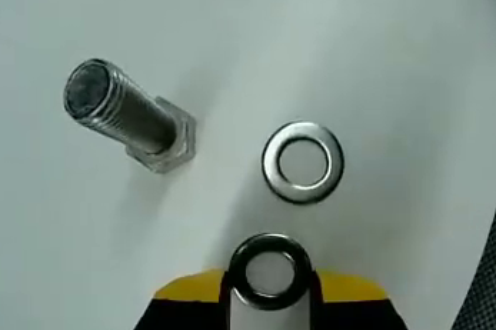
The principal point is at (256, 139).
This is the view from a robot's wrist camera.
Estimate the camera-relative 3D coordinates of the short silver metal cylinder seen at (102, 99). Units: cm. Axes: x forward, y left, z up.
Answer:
7.1, 4.3, 1.0
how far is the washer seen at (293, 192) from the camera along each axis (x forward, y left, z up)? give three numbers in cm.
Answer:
13.0, -1.2, -2.3
